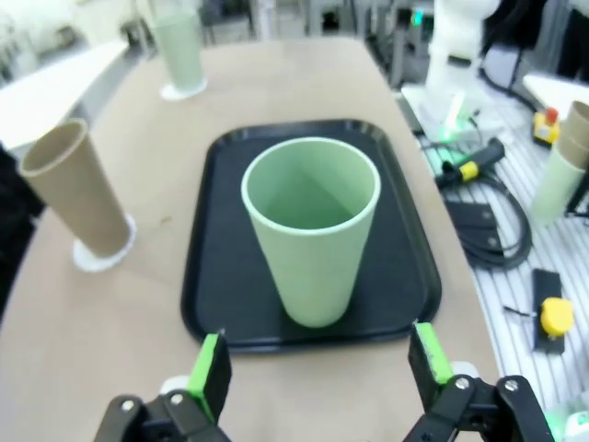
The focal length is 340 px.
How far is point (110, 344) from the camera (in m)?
0.305
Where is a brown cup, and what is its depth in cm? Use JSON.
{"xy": [62, 169], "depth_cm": 25.6}
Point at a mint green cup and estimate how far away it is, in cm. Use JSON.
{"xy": [309, 189], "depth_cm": 26.1}
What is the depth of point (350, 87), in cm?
58.1
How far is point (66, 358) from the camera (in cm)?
29.2
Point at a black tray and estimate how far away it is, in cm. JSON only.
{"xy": [230, 294], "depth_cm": 33.7}
